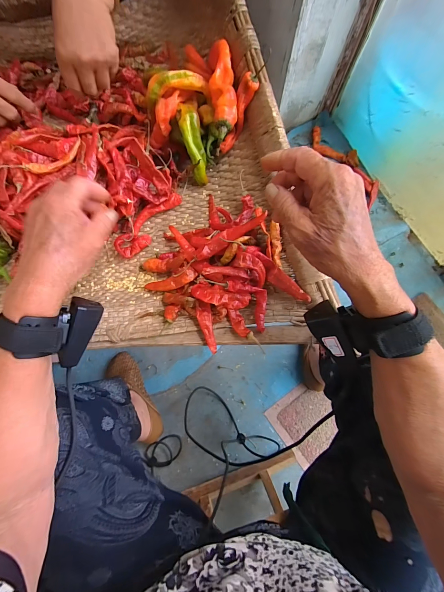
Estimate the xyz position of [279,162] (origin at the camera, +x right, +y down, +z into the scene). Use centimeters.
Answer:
(5.0, -11.6, 23.2)

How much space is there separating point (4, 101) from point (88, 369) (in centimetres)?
58.5

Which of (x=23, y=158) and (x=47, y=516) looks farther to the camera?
(x=23, y=158)

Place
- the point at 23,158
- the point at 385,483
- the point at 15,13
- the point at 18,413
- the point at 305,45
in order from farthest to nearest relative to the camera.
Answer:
the point at 305,45 > the point at 15,13 > the point at 23,158 > the point at 385,483 > the point at 18,413

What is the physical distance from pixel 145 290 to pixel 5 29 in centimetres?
52.1

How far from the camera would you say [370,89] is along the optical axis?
0.750 m

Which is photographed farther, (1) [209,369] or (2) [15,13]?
(1) [209,369]

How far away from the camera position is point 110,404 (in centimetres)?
42.8

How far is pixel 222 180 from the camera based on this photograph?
1.351ft

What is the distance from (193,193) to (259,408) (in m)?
0.559

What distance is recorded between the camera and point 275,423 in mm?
690

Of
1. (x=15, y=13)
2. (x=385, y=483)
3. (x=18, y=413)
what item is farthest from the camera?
(x=15, y=13)

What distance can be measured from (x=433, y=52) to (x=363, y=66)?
188 mm

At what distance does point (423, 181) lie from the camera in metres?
0.747

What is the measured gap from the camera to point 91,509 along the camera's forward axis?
0.279 meters

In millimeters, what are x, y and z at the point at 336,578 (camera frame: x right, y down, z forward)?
(102, 252, 237)

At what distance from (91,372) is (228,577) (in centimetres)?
58.8

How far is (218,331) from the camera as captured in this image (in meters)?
0.344

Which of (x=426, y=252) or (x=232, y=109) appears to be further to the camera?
(x=426, y=252)

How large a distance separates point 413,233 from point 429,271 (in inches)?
5.24

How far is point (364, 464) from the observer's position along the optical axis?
0.294 metres

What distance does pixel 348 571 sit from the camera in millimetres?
291

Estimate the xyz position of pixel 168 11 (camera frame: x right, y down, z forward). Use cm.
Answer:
(-9.5, -50.7, 47.4)
